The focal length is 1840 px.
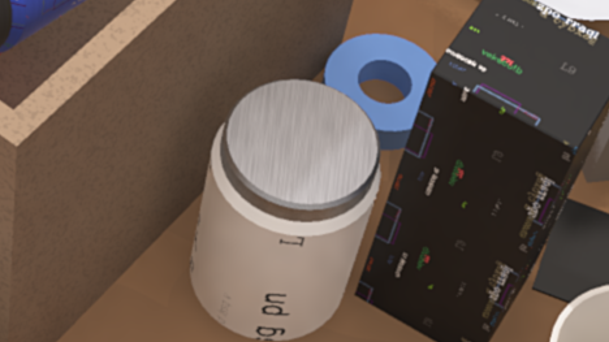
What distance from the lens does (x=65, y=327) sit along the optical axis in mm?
958

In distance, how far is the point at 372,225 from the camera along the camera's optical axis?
1.03 m

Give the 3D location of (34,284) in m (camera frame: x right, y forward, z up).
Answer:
(-0.129, 0.878, -0.054)

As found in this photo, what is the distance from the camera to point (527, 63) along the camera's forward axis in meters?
0.85

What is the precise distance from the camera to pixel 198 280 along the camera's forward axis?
97.1 cm

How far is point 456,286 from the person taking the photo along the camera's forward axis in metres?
0.95

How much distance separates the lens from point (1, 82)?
1045 mm

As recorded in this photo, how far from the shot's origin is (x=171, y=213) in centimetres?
100.0

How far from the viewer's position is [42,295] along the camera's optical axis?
2.944ft

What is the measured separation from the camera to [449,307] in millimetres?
965
